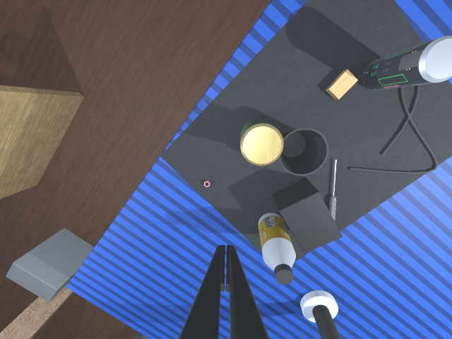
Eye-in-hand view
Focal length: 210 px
Relative to where the gripper currently aims, the can at pixel (412, 66) lies twenty-four centimetres right and twelve centimetres up.
The lateral move that lines the hand up with the screwdriver is twenty-three centimetres right.
In this image, the cup sits on the gripper's right.
The distance from the fingertips to the can at pixel (260, 143) is twenty-two centimetres.
The up/down offset of the block at pixel (341, 84) from the tool axis, in the gripper frame, is eleven centimetres up.
Looking down the gripper's axis, the fingertips are behind the screwdriver by thirty-two centimetres.
The lateral correction needed for the block at pixel (341, 84) is to the right.
To reach the bottle, the hand has to go right.
